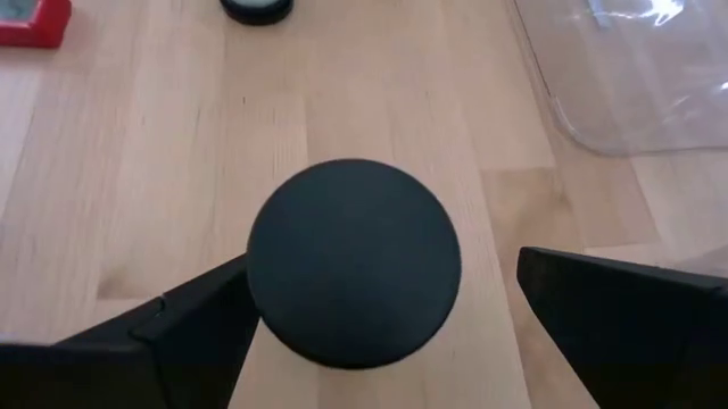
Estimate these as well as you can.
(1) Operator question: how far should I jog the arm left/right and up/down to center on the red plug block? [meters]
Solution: 0.187 to the left, then 0.073 up
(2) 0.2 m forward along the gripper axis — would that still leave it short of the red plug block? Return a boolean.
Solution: False
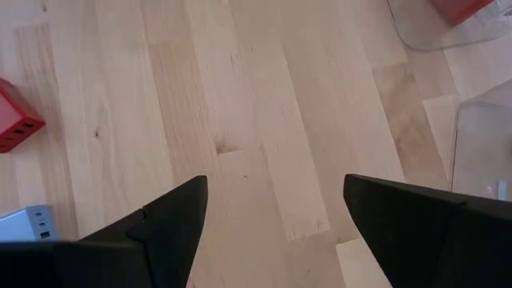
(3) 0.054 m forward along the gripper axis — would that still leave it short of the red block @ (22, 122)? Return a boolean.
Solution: True
